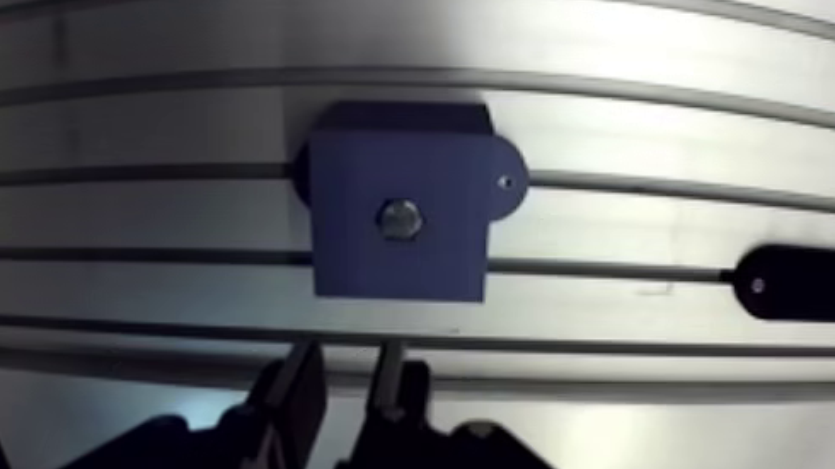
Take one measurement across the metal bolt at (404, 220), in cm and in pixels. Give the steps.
Physical size: about 1.9 cm
Endpoints: (377, 220), (423, 220)
Size in the image = 423 - 377 = 46 px
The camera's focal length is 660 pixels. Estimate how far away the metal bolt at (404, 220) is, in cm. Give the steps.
Distance = focal length * physical size / size in the image = 660 * 1.9 / 46 = 27.3 cm
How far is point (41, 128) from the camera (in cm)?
30.6
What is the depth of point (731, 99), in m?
0.32
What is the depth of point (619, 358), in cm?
38.4
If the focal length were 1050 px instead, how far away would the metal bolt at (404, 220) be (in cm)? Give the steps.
Distance = focal length * physical size / size in the image = 1050 * 1.9 / 46 = 43.4 cm
